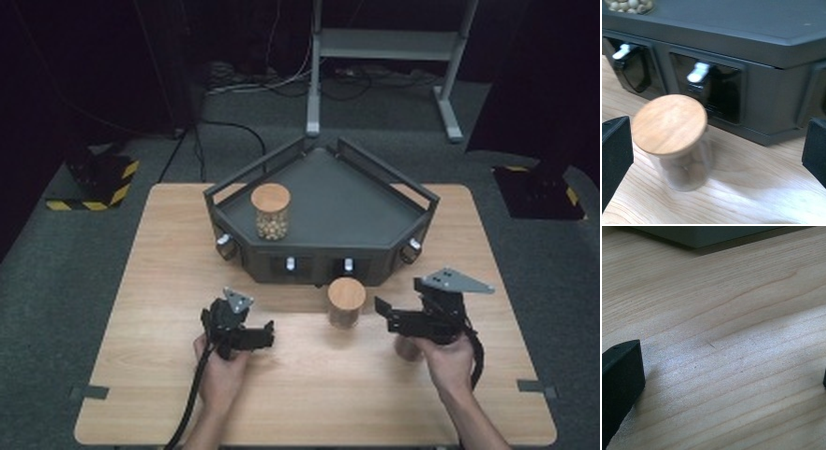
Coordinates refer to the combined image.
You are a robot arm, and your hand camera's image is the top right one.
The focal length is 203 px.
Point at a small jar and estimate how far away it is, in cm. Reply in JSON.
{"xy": [674, 140], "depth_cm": 16.5}
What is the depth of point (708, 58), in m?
0.185
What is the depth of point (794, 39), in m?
0.143
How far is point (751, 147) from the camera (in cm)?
24.8
